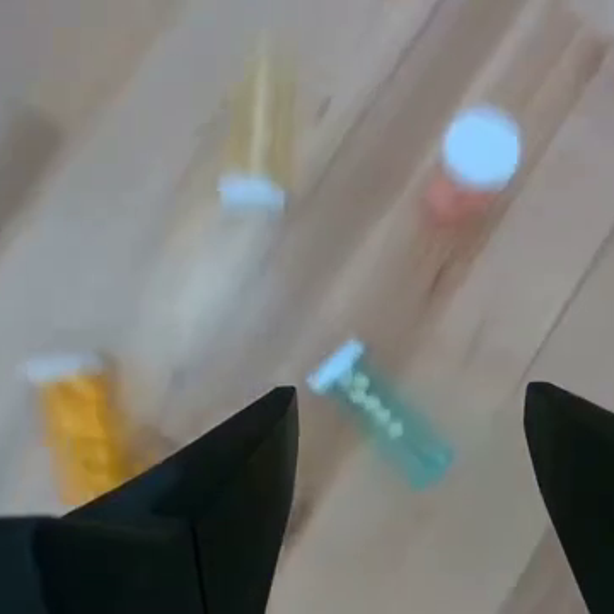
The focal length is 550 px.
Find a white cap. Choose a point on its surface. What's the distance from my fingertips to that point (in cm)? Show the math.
Where the fingertips would meet: at (409, 409), depth ≈ 11.0 cm
White cap: at (483, 130), depth ≈ 18.6 cm
Forward = object depth - fingertip depth = 18.6 - 11.0 = 7.6 cm
Right of the fingertips ≈ 3.2 cm
Down from the fingertips ≈ -8.1 cm
Distance = √(forward² + right² + down²) = √(7.6² + 3.2² + (-8.1)²) = 11.6 cm
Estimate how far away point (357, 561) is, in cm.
23.2
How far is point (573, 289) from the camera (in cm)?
24.7
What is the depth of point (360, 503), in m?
0.235
